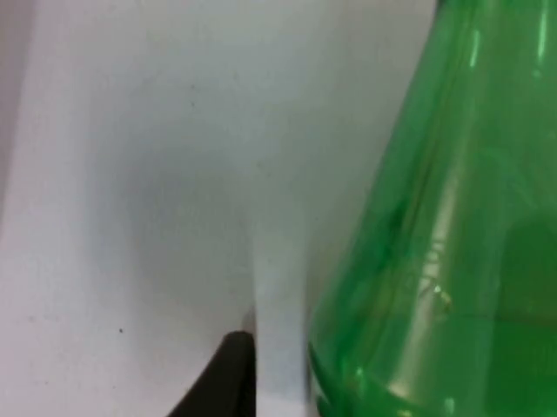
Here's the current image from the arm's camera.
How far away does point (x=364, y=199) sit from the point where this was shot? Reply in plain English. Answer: Estimated at 11.8cm.
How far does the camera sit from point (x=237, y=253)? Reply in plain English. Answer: 12.2cm from the camera.
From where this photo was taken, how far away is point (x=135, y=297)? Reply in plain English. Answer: It's 12.6cm away.
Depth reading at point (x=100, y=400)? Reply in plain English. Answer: I'd say 13.4cm.
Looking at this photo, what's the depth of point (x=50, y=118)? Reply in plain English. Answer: It's about 11.6cm away.
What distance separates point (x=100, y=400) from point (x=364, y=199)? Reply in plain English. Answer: Somewhere around 8.2cm.
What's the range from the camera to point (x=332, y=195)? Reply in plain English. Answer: About 11.8cm from the camera.
